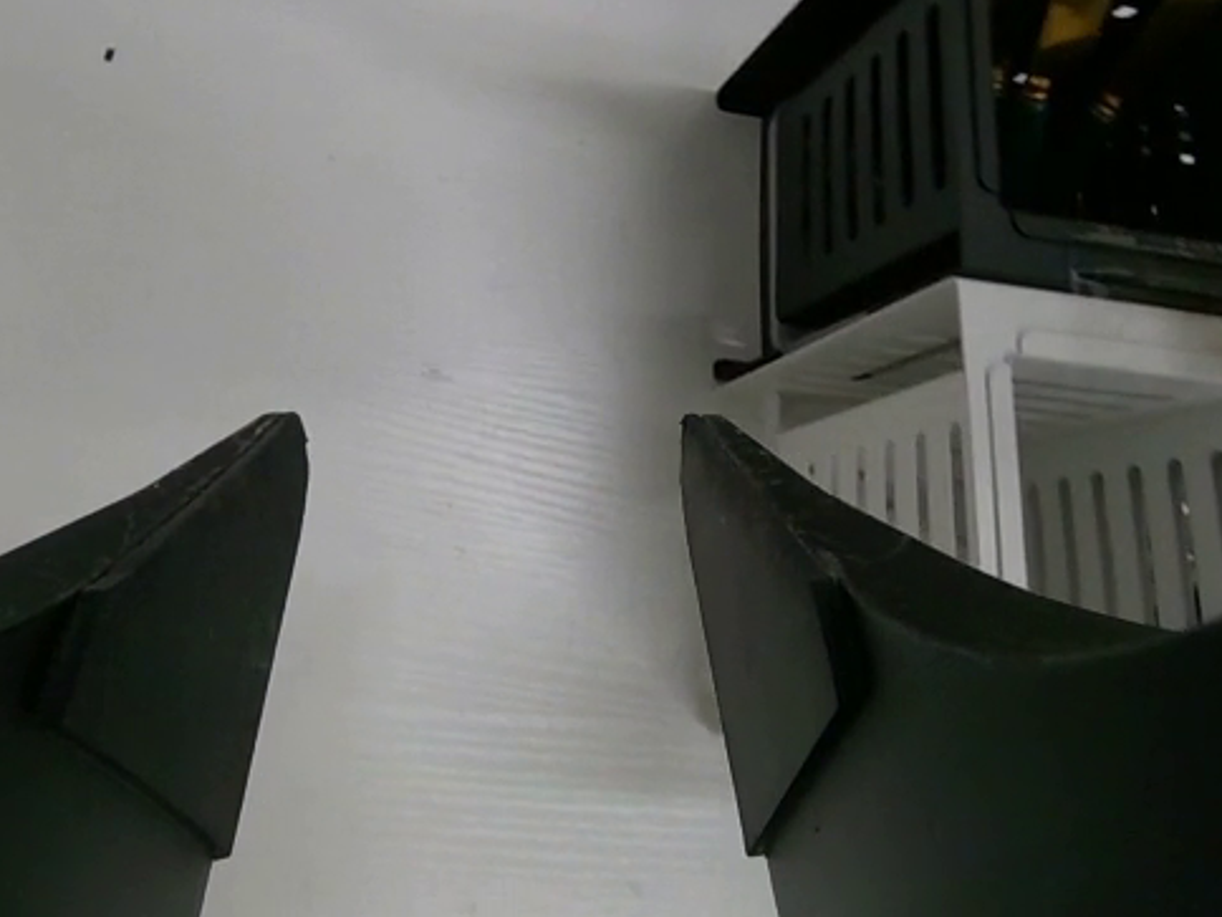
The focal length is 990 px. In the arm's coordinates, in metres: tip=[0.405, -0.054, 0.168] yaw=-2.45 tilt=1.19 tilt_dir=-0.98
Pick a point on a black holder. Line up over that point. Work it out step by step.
Black holder: pixel (912, 175)
Where the gripper would land: (380, 529)
Offset right in the image ≈ 0.122 m
Offset up in the image ≈ 0.081 m
Image right, in the arm's axes = (cos(yaw), sin(yaw)) = (cos(-2.45), sin(-2.45)) = (-0.770, -0.638)
Image up, in the arm's axes = (-sin(yaw), cos(yaw)) = (0.638, -0.770)
Move = offset right * image right + offset up * image up = 0.122 * (-0.770, -0.638) + 0.081 * (0.638, -0.770) = (-0.042, -0.140) m
Goal = tip + move = (0.405, -0.054) + (-0.042, -0.140) = (0.363, -0.194) m
Distance to move = sqrt((-0.042)^2 + (-0.140)^2) = 0.146 m
Lined up already (within 0.02 m)? 0.146 >= 0.02, so no
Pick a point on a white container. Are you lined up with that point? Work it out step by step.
White container: pixel (1114, 453)
Where the gripper would land: (380, 529)
Offset right in the image ≈ 0.189 m
Offset up in the image ≈ 0.015 m
Image right, in the arm's axes = (cos(yaw), sin(yaw)) = (cos(-2.45), sin(-2.45)) = (-0.770, -0.638)
Image up, in the arm's axes = (-sin(yaw), cos(yaw)) = (0.638, -0.770)
Move = offset right * image right + offset up * image up = 0.189 * (-0.770, -0.638) + 0.015 * (0.638, -0.770) = (-0.136, -0.132) m
Goal = tip + move = (0.405, -0.054) + (-0.136, -0.132) = (0.269, -0.186) m
Distance to move = sqrt((-0.136)^2 + (-0.132)^2) = 0.190 m
Lined up (within 0.02 m)? 0.190 >= 0.02, so no
